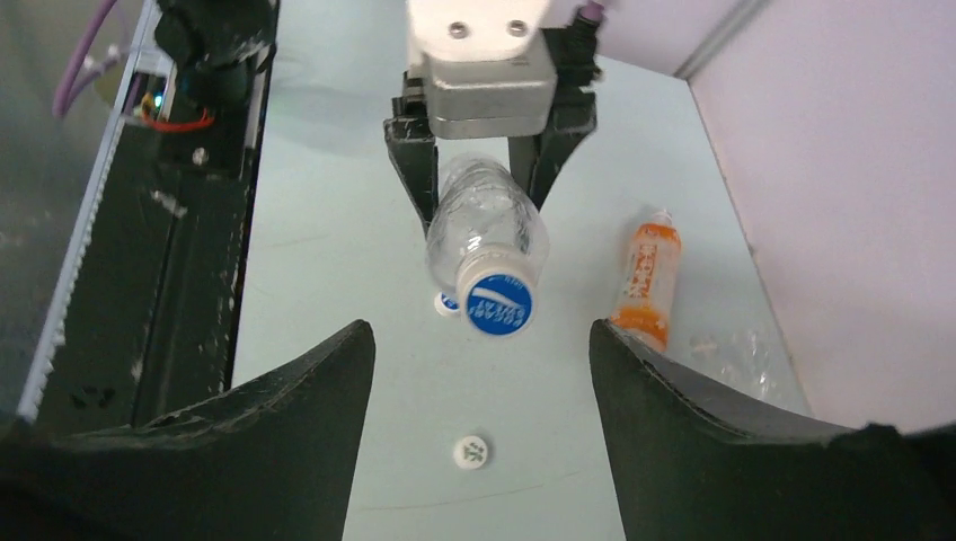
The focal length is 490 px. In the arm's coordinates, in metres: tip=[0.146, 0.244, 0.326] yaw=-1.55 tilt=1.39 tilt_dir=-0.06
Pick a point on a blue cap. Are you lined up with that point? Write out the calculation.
Blue cap: pixel (498, 302)
Spot straight below the gripper: (346, 456)
Offset right in the image ≈ 0.014 m
Offset up in the image ≈ 0.020 m
Image right, in the arm's axes = (cos(yaw), sin(yaw)) = (cos(-1.55), sin(-1.55)) = (0.021, -1.000)
Image up, in the arm's axes = (-sin(yaw), cos(yaw)) = (1.000, 0.021)
Move = offset right × image right + offset up × image up = 0.014 × (0.021, -1.000) + 0.020 × (1.000, 0.021) = (0.020, -0.014) m
New position = tip + move = (0.146, 0.244) + (0.020, -0.014) = (0.166, 0.230) m
Length of the move = √(0.020² + (-0.014)²) = 0.024 m
Lined up (within 0.02 m)? 0.024 ≥ 0.02, so no
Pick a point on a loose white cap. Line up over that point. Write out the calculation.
Loose white cap: pixel (471, 452)
Spot straight below the gripper: (346, 456)
Offset right in the image ≈ 0.111 m
Offset up in the image ≈ 0.008 m
Image right, in the arm's axes = (cos(yaw), sin(yaw)) = (cos(-1.55), sin(-1.55)) = (0.021, -1.000)
Image up, in the arm's axes = (-sin(yaw), cos(yaw)) = (1.000, 0.021)
Move = offset right × image right + offset up × image up = 0.111 × (0.021, -1.000) + 0.008 × (1.000, 0.021) = (0.010, -0.111) m
New position = tip + move = (0.146, 0.244) + (0.010, -0.111) = (0.156, 0.133) m
Length of the move = √(0.010² + (-0.111)²) = 0.111 m
Lined up already (within 0.02 m)? 0.111 ≥ 0.02, so no
